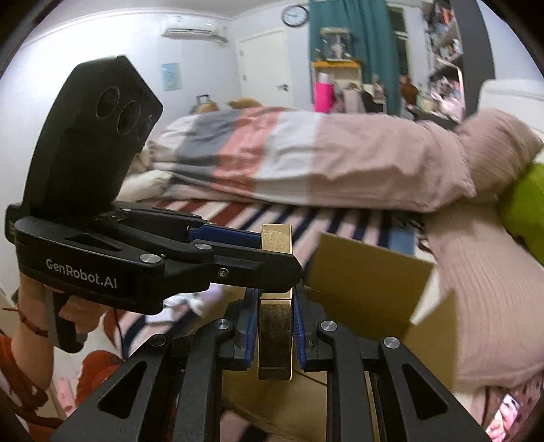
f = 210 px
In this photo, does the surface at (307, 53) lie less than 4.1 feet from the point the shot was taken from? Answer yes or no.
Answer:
No
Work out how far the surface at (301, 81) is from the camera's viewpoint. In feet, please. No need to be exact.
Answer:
Around 8 feet
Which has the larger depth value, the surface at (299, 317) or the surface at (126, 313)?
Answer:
The surface at (126, 313)
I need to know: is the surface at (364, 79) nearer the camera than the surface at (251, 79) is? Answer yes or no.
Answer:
Yes
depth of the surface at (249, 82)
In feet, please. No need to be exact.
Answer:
Around 9 feet
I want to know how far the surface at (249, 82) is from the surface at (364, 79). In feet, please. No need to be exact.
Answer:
Around 6 feet
